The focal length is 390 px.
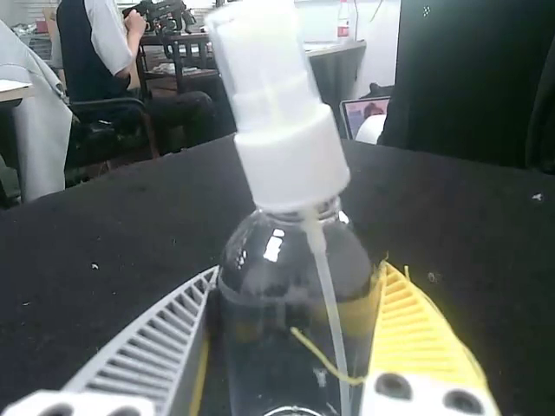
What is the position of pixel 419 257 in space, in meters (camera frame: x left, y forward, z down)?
(-0.100, 0.261, 0.036)

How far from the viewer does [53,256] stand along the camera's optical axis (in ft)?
0.906

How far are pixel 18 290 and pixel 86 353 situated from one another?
0.081 m

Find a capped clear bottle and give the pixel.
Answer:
(270, 287)

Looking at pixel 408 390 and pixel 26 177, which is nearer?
pixel 408 390

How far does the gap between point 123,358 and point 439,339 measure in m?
0.071

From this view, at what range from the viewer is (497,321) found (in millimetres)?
207

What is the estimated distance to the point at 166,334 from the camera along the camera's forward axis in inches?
3.70

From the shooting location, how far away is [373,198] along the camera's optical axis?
34.2 cm

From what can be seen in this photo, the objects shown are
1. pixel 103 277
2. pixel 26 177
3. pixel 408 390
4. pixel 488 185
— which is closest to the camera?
pixel 408 390

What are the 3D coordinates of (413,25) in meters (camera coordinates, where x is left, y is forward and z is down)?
(-0.185, 0.502, -0.225)

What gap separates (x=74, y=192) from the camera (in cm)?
37.1

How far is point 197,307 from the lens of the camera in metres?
0.104

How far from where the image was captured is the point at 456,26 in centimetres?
45.9

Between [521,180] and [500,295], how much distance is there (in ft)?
0.610

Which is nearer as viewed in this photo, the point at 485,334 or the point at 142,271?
the point at 485,334

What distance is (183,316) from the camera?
3.91 inches

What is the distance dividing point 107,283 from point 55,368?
0.064 metres
